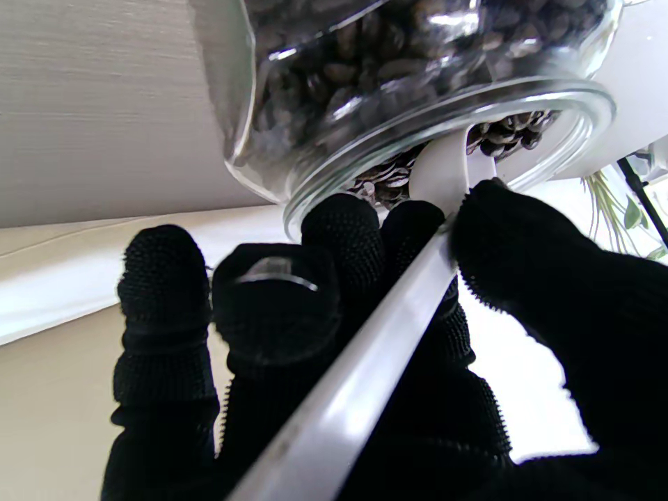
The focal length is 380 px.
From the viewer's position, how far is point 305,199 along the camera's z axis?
0.344ft

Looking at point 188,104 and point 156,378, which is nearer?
point 156,378

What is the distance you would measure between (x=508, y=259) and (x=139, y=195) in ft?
1.084

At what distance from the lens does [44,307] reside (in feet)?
0.980

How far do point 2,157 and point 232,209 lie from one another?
7.79 inches

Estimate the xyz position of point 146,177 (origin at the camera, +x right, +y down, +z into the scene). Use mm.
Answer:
(-153, -60, 308)

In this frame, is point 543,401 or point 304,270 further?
point 543,401

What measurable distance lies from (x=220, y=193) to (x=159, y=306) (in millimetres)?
297

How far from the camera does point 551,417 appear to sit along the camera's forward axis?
0.440 m

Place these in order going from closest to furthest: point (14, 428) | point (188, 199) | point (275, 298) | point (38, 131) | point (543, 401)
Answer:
point (275, 298), point (38, 131), point (14, 428), point (188, 199), point (543, 401)

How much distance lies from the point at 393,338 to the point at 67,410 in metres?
0.315

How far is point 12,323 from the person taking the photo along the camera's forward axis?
0.947 ft

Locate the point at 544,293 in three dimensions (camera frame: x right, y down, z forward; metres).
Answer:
(0.037, 0.008, 0.067)

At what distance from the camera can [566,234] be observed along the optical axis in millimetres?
70

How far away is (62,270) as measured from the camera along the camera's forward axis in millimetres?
310

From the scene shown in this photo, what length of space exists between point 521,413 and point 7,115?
0.521 m

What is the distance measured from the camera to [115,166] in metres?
0.284

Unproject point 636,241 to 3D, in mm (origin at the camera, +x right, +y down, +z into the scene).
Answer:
(608, -19, 761)

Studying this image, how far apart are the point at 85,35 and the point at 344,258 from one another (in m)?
0.187

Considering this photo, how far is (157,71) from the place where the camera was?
0.212 meters

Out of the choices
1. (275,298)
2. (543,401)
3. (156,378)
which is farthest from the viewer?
(543,401)

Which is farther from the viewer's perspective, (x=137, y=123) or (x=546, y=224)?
(x=137, y=123)

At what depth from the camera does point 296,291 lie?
2.71 inches
